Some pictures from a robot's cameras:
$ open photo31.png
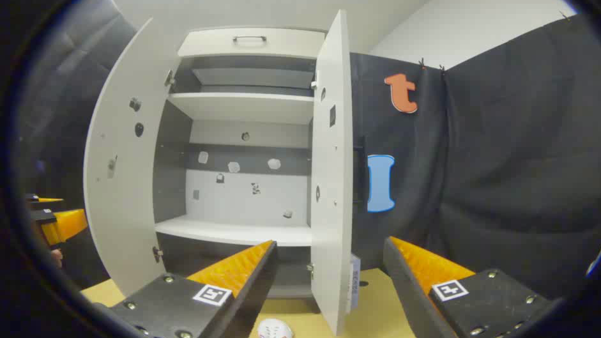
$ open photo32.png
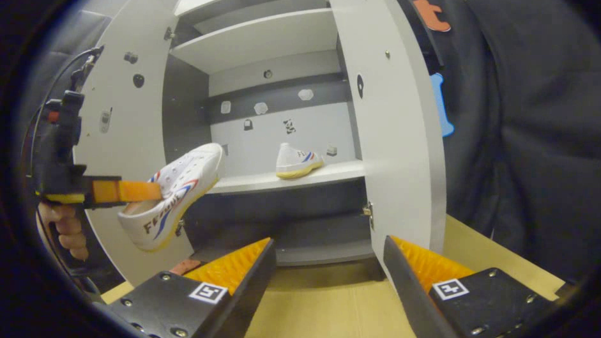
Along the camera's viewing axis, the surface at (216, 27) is 22.0 inches out.
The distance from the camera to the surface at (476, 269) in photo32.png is 13.3 inches.
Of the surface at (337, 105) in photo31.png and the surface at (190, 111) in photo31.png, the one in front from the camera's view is the surface at (337, 105) in photo31.png.
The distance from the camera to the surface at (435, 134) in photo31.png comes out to 38.4 inches.
